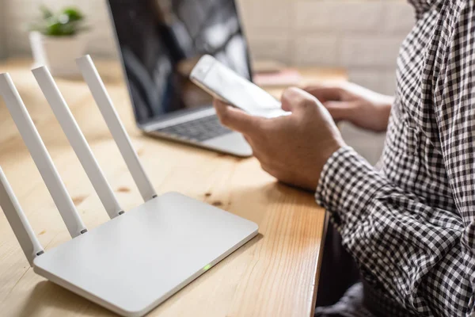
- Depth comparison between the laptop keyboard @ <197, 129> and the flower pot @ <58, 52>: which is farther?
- The flower pot.
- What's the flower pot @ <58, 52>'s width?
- 3.7 in.
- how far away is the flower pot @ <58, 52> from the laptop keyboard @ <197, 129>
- 16.3 in.
